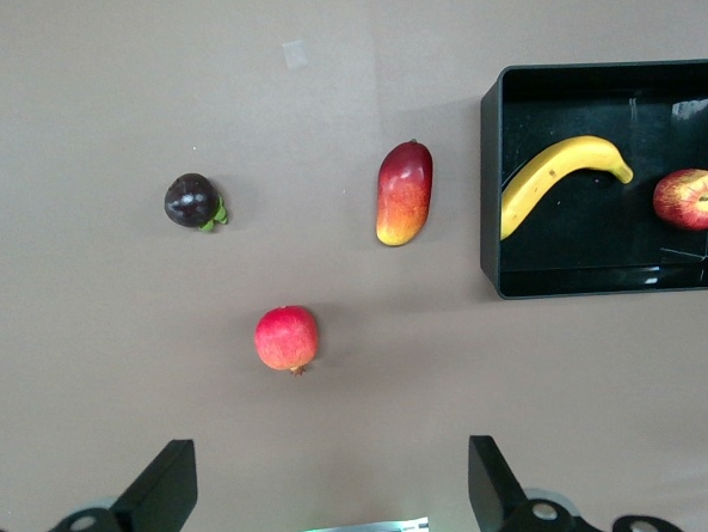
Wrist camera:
### Under 30 inches from the camera, point (106, 231)?
yes

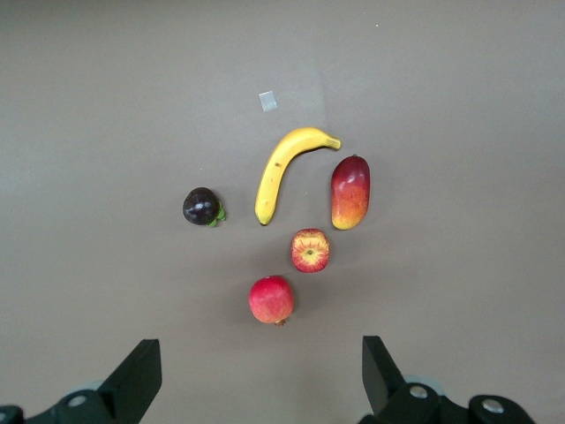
### Under 50 inches from the camera, point (376, 233)?
yes

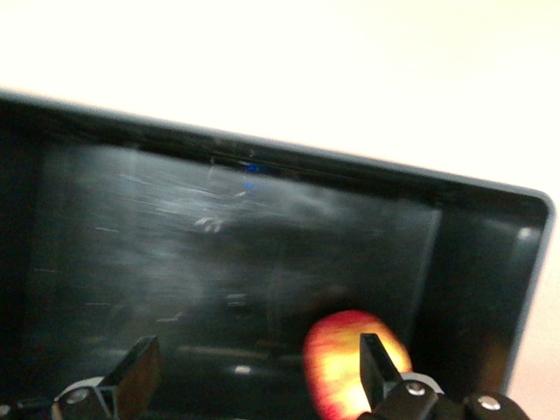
### Under 5.1 inches from the camera, point (243, 377)?
no

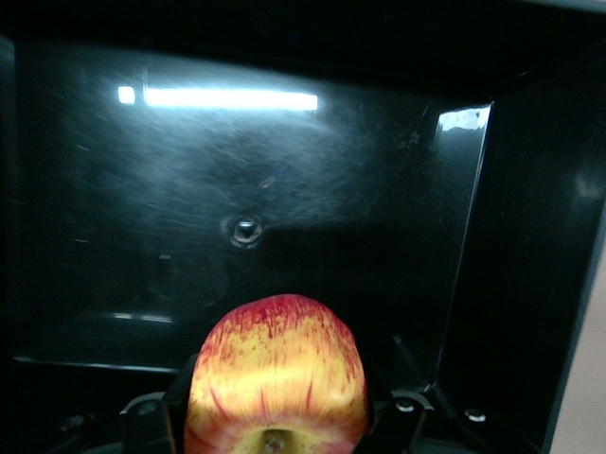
### Under 7 inches from the camera, point (290, 235)?
no

